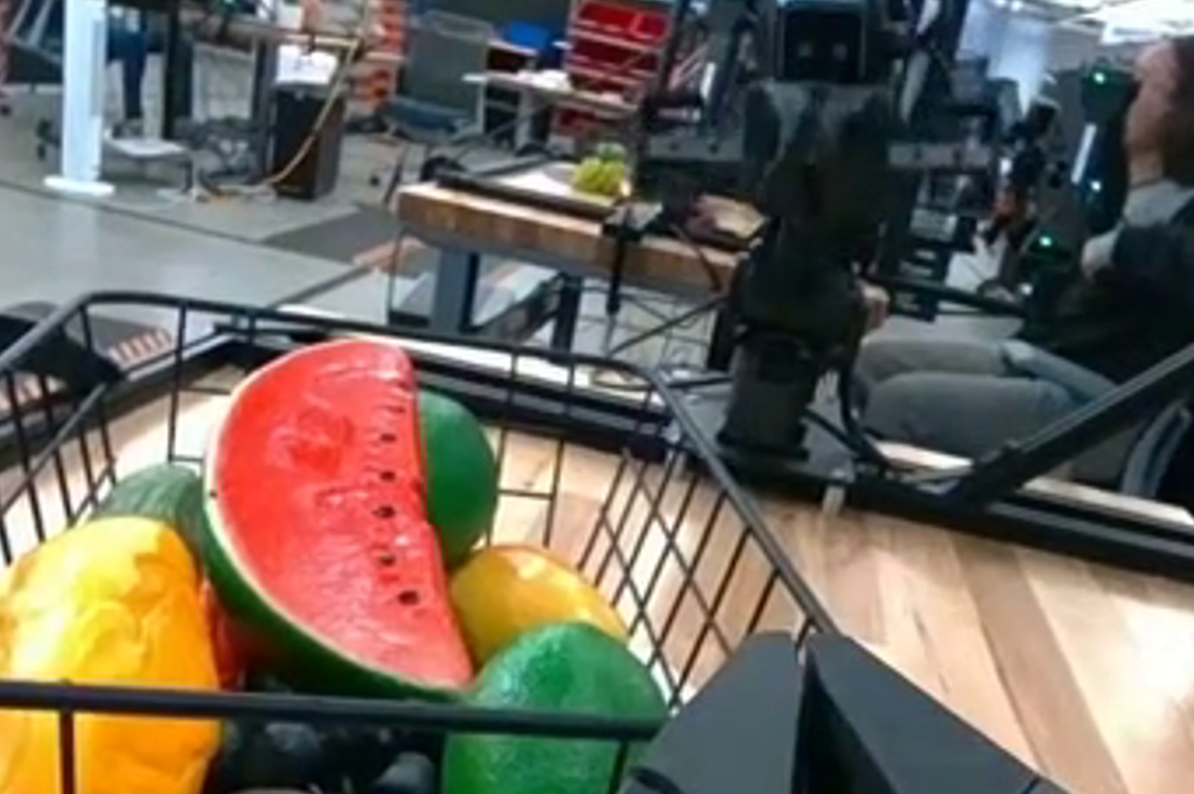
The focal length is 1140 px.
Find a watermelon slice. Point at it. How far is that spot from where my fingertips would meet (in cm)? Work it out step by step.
Where the fingertips would meet: at (820, 690), depth: about 11.0 cm
Watermelon slice: at (330, 634), depth: about 29.2 cm
Forward = object depth - fingertip depth = 29.2 - 11.0 = 18.2 cm
Right of the fingertips: about -10.9 cm
Down from the fingertips: about 1.8 cm
Total distance = sqrt(forward^2 + right^2 + down^2) = sqrt(18.2^2 + (-10.9)^2 + 1.8^2) = 21.3 cm
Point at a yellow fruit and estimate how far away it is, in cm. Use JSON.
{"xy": [516, 589], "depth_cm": 37.0}
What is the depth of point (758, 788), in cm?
7.3
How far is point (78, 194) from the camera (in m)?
4.80
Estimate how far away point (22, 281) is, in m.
3.64
